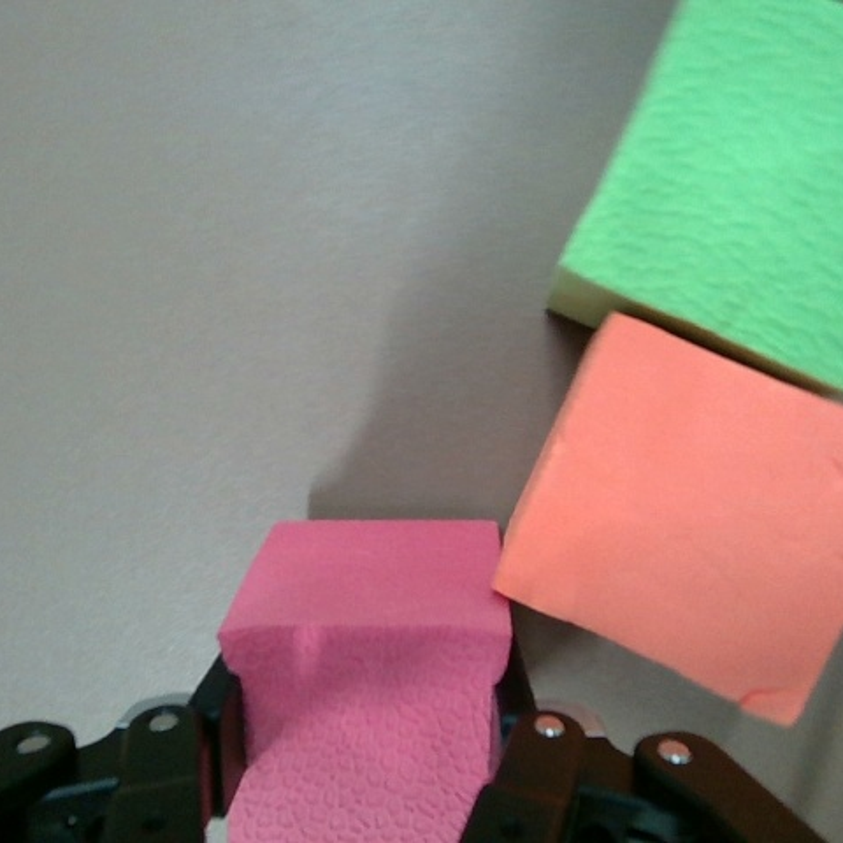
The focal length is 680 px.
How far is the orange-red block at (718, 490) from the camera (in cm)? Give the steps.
Actual size ≈ 5.7 cm
Edges: (641, 652), (772, 378)
Size in pixels = sqrt((772 - 641)^2 + (652 - 378)^2) = 304 px
Depth = focal length * actual size / size in pixels = 680 * 5.7 / 304 = 12.8 cm
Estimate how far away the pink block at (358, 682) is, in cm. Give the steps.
Actual size ≈ 4.8 cm
Edges: (241, 682), (494, 682)
Size in pixels = 494 - 241 = 253 px
Depth = focal length * actual size / size in pixels = 680 * 4.8 / 253 = 12.9 cm
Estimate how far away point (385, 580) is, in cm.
14.2
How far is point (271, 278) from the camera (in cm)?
19.0
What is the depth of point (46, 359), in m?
0.200
